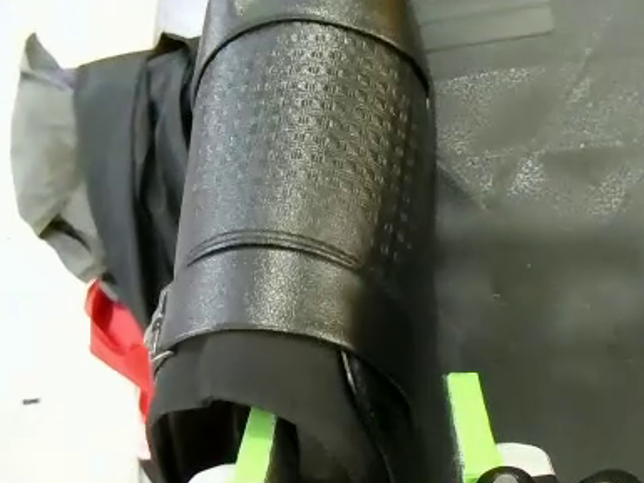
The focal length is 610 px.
depth reading for the point at <0, 406> ... 172.0 cm.
lens-to-point at <430, 157> distance ... 19.3 cm.
range to the point at <253, 188> ... 15.9 cm.
